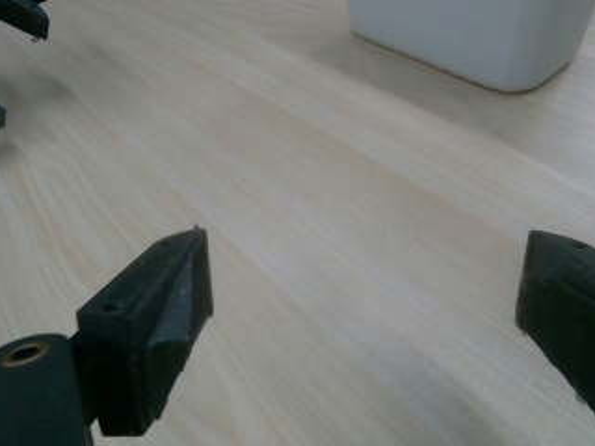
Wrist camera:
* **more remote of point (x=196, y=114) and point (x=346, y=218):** point (x=196, y=114)
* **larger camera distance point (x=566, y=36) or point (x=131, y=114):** point (x=131, y=114)
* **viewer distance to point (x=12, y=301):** 19.4 centimeters
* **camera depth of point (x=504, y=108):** 20.9 centimeters
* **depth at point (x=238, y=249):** 18.6 centimeters
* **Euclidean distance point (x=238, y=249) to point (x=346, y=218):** 5.1 centimeters
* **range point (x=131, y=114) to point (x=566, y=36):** 25.8 centimeters
